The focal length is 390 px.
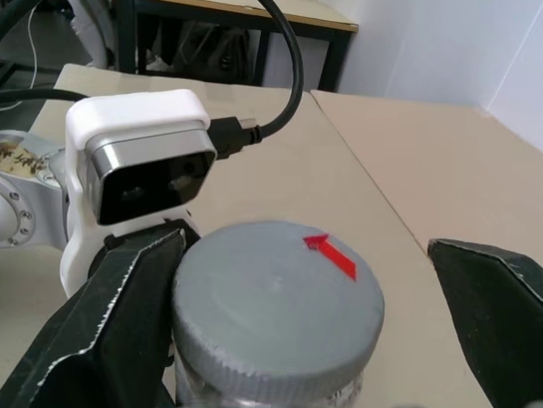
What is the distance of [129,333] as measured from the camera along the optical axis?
2.52 inches

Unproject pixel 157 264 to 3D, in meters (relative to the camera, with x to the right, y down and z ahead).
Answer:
(-0.023, 0.012, 0.078)

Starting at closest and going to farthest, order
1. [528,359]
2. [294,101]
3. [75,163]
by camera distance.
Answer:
[528,359] → [75,163] → [294,101]

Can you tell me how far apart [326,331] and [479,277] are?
0.034 meters

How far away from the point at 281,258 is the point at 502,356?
0.156 ft

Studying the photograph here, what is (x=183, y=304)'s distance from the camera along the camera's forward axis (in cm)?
7.8

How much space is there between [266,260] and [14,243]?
0.195 meters

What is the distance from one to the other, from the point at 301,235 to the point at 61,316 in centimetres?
5.4

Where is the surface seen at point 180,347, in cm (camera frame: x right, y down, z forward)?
(-1.8, 2.9, 7.8)

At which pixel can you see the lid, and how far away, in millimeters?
[272, 305], 78 millimeters

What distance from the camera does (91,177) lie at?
0.417 feet

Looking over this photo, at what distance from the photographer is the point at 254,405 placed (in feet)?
0.230

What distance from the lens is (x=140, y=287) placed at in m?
0.069

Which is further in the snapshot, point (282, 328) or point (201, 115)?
point (201, 115)

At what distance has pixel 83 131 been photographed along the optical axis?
0.392 feet

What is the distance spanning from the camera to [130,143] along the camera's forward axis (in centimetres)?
12.4

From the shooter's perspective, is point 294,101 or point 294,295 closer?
point 294,295

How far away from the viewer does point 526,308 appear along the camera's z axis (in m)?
0.066
